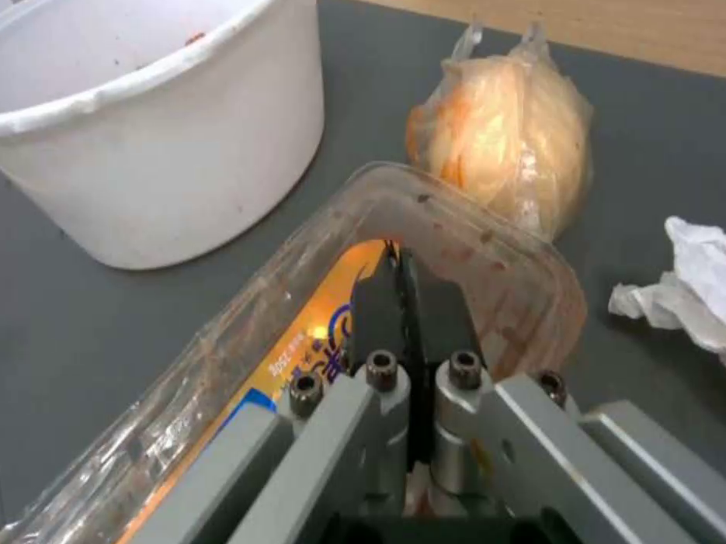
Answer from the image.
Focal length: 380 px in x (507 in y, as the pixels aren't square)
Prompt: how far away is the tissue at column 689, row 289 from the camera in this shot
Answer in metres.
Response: 0.125 m

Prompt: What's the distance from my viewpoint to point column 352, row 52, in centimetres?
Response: 35.0 cm

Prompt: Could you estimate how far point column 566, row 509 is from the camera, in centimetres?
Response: 6.2 cm

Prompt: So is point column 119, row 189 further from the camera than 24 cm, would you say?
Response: no

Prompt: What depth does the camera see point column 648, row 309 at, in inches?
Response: 5.5 in

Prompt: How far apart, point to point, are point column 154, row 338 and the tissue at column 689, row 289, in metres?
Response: 0.235 m

